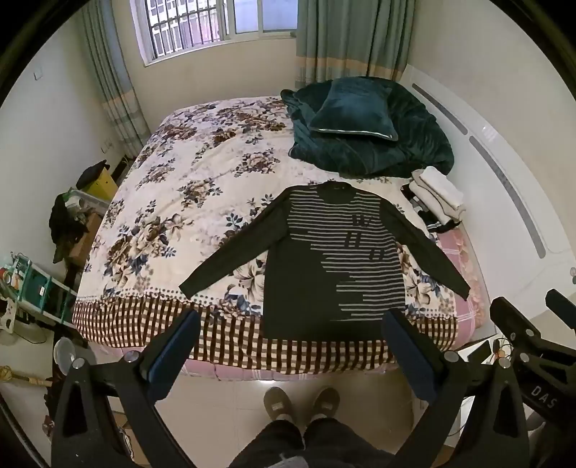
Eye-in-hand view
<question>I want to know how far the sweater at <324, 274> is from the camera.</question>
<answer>Estimated at 0.820 meters.</answer>
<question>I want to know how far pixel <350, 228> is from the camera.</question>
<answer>Estimated at 0.930 meters.</answer>
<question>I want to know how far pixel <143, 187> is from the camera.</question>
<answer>Estimated at 1.060 meters.</answer>
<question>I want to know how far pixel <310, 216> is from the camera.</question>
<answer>Estimated at 0.960 meters.</answer>
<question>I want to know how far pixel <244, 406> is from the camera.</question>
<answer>Estimated at 0.968 meters.</answer>
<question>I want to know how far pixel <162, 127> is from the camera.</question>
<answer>Estimated at 1.470 meters.</answer>
